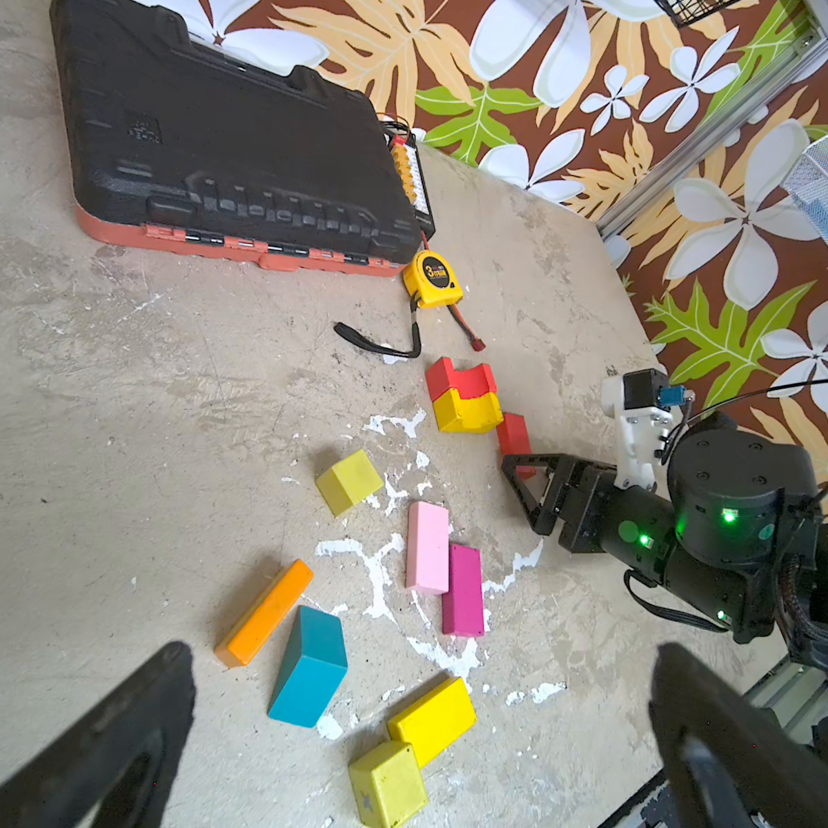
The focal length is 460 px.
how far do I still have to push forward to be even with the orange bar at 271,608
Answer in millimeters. 124 millimeters
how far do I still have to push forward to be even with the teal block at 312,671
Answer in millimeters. 111 millimeters
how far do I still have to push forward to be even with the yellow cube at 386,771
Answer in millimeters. 85 millimeters
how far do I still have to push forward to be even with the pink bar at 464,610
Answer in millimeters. 184 millimeters
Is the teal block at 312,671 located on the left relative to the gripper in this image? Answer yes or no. yes
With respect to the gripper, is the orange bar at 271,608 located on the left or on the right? left
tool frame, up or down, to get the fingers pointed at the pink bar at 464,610 down
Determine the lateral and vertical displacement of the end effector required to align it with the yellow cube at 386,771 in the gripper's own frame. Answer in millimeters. left: 19 millimeters and down: 197 millimeters
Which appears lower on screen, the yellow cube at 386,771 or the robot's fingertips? the yellow cube at 386,771
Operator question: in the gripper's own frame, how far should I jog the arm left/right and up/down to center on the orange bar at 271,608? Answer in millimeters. left: 82 millimeters and down: 120 millimeters
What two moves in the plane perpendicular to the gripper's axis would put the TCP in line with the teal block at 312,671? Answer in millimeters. left: 60 millimeters and down: 153 millimeters
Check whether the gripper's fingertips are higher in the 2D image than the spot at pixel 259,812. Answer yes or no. yes
